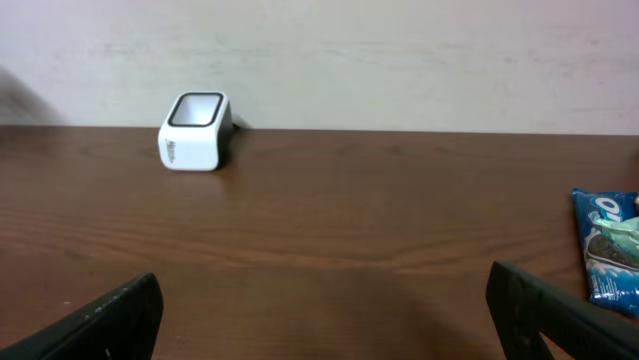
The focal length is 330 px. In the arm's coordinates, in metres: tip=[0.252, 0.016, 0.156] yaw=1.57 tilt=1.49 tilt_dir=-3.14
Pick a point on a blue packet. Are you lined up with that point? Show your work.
Blue packet: at (611, 266)
Where the gripper would land if lowered straight down: below the picture
Gap right in the picture ≈ 0.264 m
Gap up in the picture ≈ 0.152 m
Picture right, in the arm's axes = (cos(yaw), sin(yaw)) = (cos(1.57), sin(1.57)) = (0.001, 1.000)
Picture up, in the arm's axes = (-sin(yaw), cos(yaw)) = (-1.000, 0.001)
Move = gap right × picture right + gap up × picture up = 0.264 × (0.001, 1.000) + 0.152 × (-1.000, 0.001) = (-0.152, 0.264) m
Target = tip + move = (0.252, 0.016) + (-0.152, 0.264) = (0.100, 0.280) m
Length of the move = √((-0.152)² + 0.264²) = 0.305 m
Lined up (within 0.02 m)? 0.305 ≥ 0.02, so no
